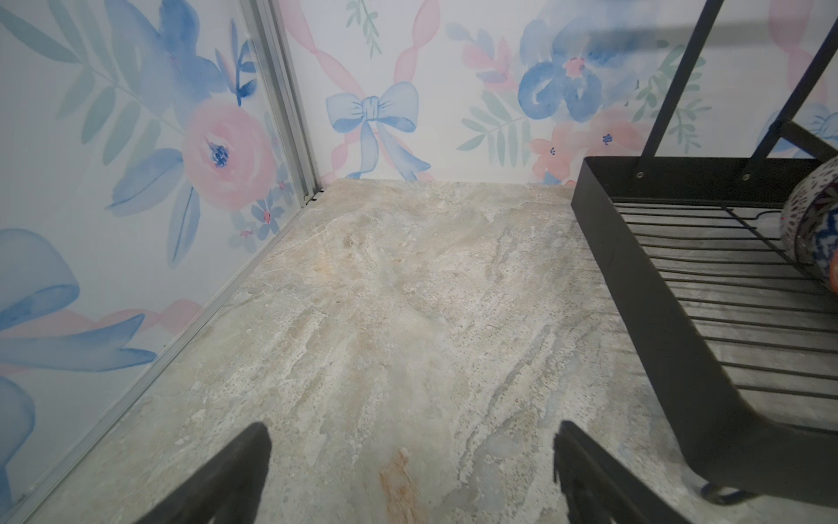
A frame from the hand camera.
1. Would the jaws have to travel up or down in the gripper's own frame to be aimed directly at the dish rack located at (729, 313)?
Down
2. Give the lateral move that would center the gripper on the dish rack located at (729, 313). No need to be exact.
Right: 250 millimetres
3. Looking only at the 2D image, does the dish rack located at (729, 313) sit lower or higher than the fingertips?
Higher
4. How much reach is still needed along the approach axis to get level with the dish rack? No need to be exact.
Approx. 128 millimetres
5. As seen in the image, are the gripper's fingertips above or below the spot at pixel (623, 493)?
Above
